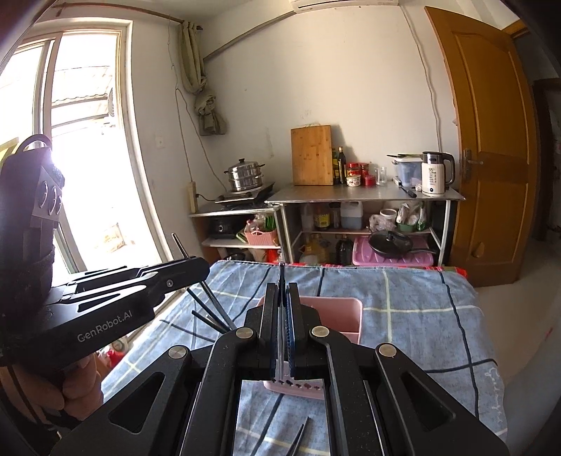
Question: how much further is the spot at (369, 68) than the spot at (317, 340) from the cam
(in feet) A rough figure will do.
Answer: It's 3 ft deeper.

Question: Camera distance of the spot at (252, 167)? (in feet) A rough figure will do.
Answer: Roughly 5 ft from the viewpoint.

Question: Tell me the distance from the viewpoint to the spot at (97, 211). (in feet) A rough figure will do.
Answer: Roughly 8 ft from the viewpoint.

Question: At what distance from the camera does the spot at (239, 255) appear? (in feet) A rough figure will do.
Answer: It's about 6 ft away.

